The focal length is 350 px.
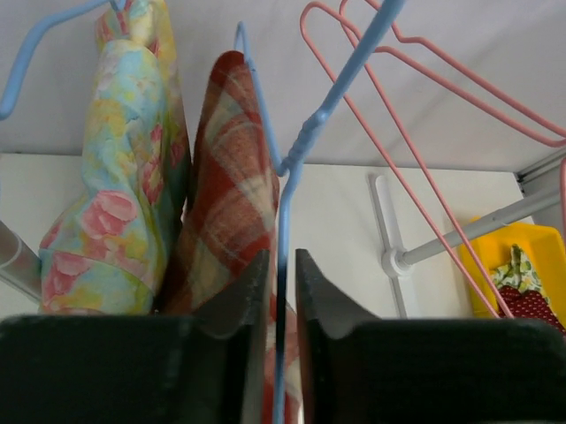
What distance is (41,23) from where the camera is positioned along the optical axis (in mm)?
347

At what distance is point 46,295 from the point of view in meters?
0.199

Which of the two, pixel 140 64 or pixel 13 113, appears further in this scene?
pixel 13 113

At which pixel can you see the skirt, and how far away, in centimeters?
[230,203], 19.0 centimeters

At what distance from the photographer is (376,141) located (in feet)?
2.014

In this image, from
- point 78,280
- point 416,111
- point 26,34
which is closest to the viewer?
point 78,280

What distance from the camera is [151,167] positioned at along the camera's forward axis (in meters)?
0.260

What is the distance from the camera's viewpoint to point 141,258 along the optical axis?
0.221m

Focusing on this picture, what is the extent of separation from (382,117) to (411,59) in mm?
133

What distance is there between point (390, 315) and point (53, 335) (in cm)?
65.3

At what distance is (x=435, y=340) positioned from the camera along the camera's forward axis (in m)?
0.033

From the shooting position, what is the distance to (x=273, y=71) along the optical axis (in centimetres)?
45.3

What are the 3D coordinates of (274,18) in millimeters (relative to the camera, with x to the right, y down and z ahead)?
(-13, -211, 378)

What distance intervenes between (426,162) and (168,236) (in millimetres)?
679

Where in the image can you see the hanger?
[281, 221]

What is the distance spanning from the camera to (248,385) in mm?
67

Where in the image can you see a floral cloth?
(116, 194)

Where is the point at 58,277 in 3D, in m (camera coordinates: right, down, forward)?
(-0.131, 0.038, 0.197)

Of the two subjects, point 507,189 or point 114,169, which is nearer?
point 114,169

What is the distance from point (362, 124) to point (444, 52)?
0.521 feet
